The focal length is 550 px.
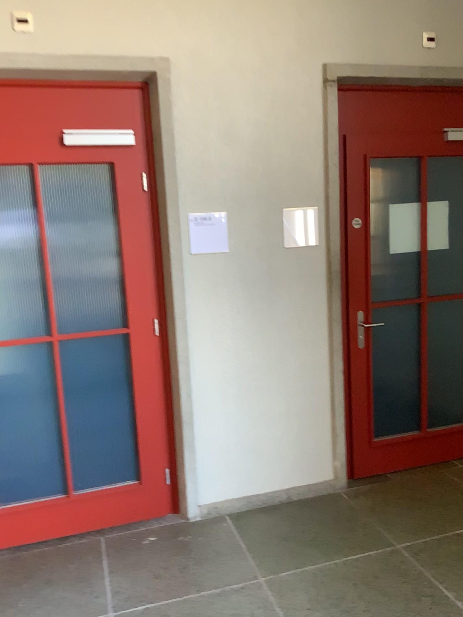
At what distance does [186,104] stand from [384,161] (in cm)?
124

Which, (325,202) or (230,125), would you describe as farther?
(325,202)

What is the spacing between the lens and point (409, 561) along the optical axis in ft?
8.54

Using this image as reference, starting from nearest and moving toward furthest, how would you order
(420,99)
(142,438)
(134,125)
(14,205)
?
(134,125) → (142,438) → (420,99) → (14,205)

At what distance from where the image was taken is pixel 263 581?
2.50 metres

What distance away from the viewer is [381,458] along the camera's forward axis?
11.5 feet

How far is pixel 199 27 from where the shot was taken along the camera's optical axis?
2779mm

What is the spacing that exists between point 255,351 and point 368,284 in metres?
0.83

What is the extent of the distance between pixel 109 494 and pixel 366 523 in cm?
141

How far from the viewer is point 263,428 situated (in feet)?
10.5

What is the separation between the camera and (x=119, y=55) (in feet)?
8.75

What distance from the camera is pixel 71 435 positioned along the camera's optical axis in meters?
2.91

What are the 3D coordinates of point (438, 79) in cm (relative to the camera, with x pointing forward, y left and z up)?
(320, -121, 134)

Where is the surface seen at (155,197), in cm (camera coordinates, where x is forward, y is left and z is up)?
(287, 40, 58)

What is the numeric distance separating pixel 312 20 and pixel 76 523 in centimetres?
301

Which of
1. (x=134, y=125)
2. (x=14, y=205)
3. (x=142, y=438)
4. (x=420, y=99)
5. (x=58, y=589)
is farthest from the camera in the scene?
(x=14, y=205)

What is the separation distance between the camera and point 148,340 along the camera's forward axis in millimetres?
2994

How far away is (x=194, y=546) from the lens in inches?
111

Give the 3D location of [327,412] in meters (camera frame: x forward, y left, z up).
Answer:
(3.32, -0.58, -0.63)

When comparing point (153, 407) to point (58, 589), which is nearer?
point (58, 589)

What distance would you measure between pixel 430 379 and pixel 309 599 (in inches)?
67.1

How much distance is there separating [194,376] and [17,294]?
1.41 meters

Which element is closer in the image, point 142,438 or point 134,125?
point 134,125
